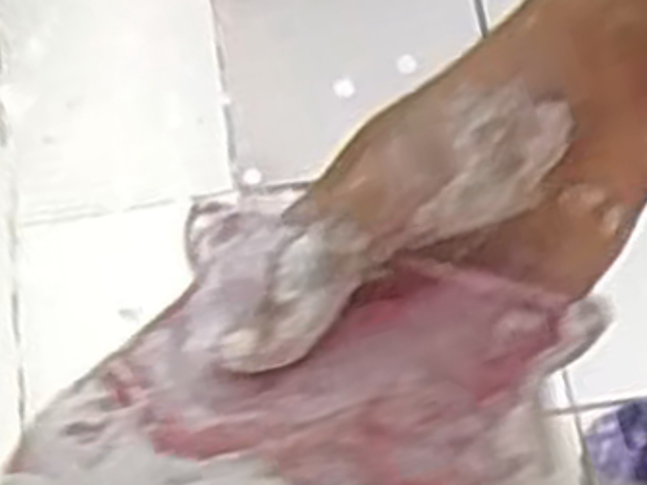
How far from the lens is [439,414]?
1.071 feet

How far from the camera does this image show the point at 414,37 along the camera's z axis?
1623mm

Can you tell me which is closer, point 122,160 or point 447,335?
point 447,335

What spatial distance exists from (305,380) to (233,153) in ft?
4.109

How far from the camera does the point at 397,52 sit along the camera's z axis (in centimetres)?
160.2

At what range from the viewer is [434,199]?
1.090ft

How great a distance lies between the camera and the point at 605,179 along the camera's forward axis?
364mm

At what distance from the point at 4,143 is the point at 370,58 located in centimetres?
40.0

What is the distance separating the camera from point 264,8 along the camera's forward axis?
64.44 inches

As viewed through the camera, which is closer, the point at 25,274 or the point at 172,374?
the point at 172,374

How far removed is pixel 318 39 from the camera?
162.1cm

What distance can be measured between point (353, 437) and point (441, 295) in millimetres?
44

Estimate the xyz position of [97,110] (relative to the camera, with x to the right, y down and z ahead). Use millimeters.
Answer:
(-238, -139, 1570)

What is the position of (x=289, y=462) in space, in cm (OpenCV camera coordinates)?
(-0.7, 4.9, 32.1)

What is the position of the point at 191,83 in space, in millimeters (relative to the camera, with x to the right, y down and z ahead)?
(-142, -172, 1596)

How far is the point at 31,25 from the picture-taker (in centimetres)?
161.0

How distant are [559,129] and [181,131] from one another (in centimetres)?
125.5

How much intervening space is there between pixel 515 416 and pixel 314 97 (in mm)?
1282

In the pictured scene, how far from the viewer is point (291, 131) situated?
5.186ft

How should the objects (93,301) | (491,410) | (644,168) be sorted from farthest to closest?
(93,301), (644,168), (491,410)

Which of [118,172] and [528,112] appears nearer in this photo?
[528,112]

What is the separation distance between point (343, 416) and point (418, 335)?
1.09 inches

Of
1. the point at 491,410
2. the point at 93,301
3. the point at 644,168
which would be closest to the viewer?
the point at 491,410
